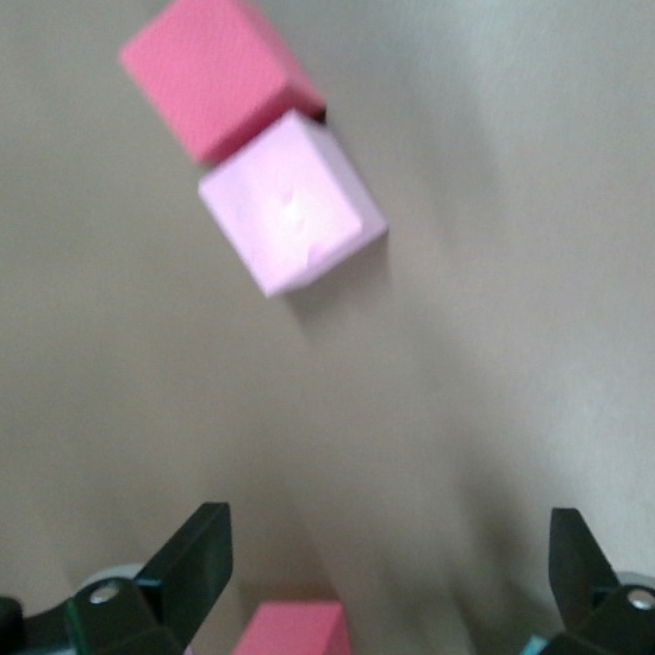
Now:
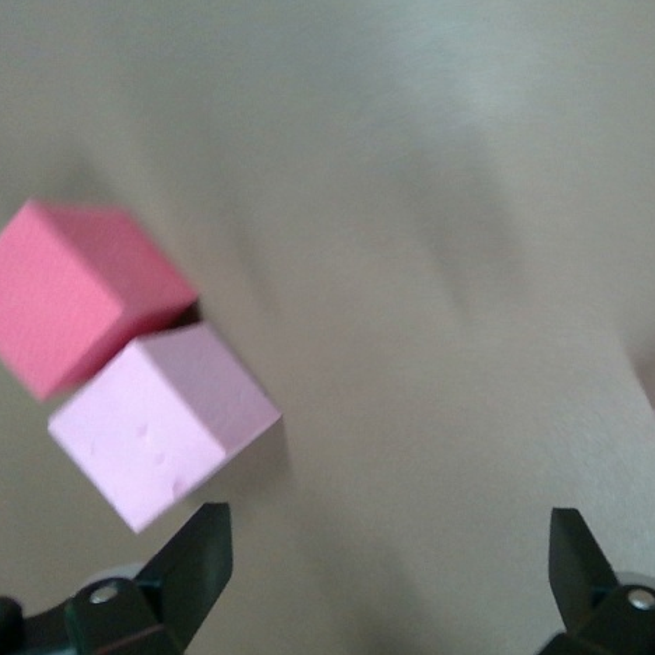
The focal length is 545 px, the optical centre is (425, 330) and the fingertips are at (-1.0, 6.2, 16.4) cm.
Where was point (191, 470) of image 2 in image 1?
[328, 237]
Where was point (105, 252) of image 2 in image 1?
[267, 30]
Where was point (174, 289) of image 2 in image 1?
[312, 88]
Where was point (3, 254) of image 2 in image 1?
[181, 14]
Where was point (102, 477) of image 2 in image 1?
[243, 242]
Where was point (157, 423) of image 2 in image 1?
[302, 190]
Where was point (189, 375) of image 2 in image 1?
[330, 156]
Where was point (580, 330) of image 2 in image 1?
out of view
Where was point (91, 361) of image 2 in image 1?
[248, 128]
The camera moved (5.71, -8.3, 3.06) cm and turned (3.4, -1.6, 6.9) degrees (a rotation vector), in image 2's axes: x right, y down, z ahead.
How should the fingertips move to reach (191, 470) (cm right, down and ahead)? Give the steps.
Same point in image 1: (328, 237)
Lens distortion: small
Corrected for the turn = (328, 237) rotated by (-3.4, 1.6, -6.9) degrees = (336, 281)
Shift in y = 281 - 470 = -189 px
Pixels from centre = 281 - 330 = -49 px
Depth = (focal length × move down - pixels from centre × move ahead) / shift = (545 × (-8.3) - (-49) × 3.06) / (-189) = (-4523.5 - (-149.94)) / (-189) = -4373.56 / (-189) = 23.1 cm
Right of the camera = (x - centre x) × depth / focal length = (191 - 425) × 23.1 / 545 = -9.9 cm
Down from the camera = (y - centre y) × depth / focal length = (470 - 330) × 23.1 / 545 = 5.9 cm
Offset = (right, down, depth) - fingertips = (-9.9, 5.9, 23.1) - (-1.0, 6.2, 16.4) = (-8.9, -0.3, 6.7) cm
Between the fingers? no
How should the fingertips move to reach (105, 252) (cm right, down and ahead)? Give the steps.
Same point in image 1: (267, 30)
Lens distortion: small
Corrected for the turn = (267, 30) rotated by (-3.4, 1.6, -6.9) degrees = (256, 92)
Shift in y = 92 - 252 = -160 px
Pixels from centre = 92 - 330 = -238 px
Depth = (focal length × move down - pixels from centre × move ahead) / shift = (545 × (-8.3) - (-238) × 3.06) / (-160) = (-4523.5 - (-728.28)) / (-160) = -3795.22 / (-160) = 23.7 cm
Right of the camera ≈ -14.1 cm
Down from the camera ≈ -3.4 cm
Offset = (right, down, depth) - fingertips = (-14.1, -3.4, 23.7) - (-1.0, 6.2, 16.4) = (-13.1, -9.6, 7.3) cm
Between the fingers? no
